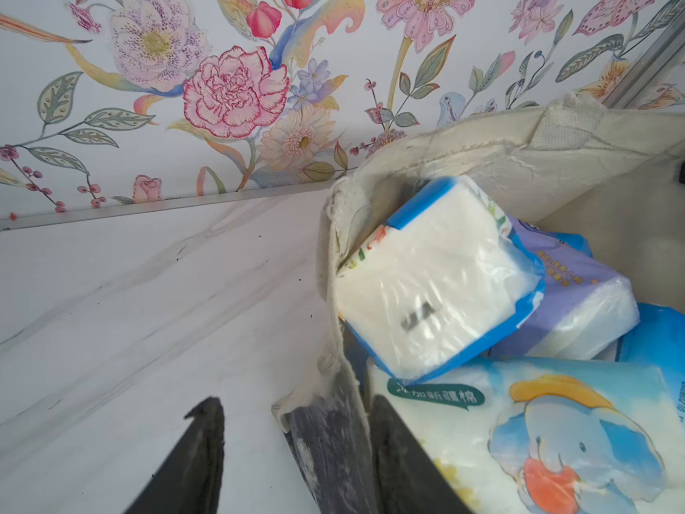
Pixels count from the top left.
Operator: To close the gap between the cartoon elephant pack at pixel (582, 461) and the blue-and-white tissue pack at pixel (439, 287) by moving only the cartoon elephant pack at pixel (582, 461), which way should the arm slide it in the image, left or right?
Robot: Left.
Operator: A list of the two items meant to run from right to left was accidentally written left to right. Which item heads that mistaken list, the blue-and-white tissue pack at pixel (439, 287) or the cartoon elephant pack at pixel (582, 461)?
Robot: The blue-and-white tissue pack.
